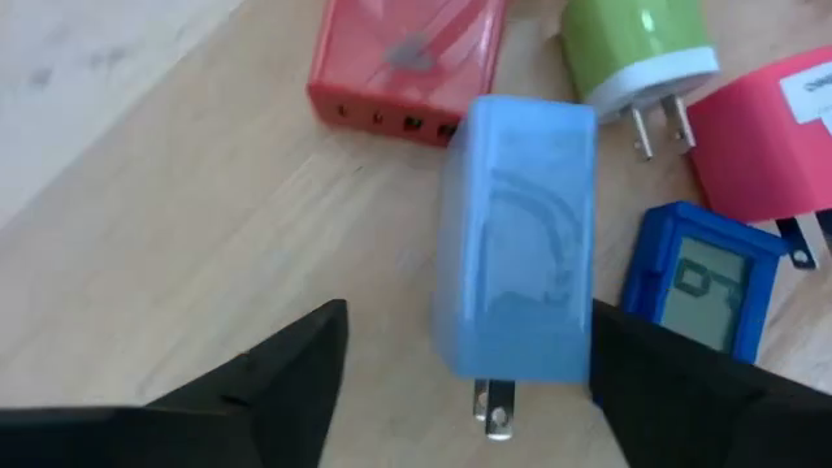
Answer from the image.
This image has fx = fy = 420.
Input: To get the red block at pixel x=406, y=56 over to the green charger, would it have to go right or left in the image? Format: JSON
Output: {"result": "right"}
Input: moving the gripper 3 centimeters forward: do the fingertips end up past the green charger? Format: JSON
Output: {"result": true}
Input: So the gripper's too close to the red block at pixel x=406, y=56 — which way should it move in the image, up or down? Format: JSON
Output: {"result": "down"}
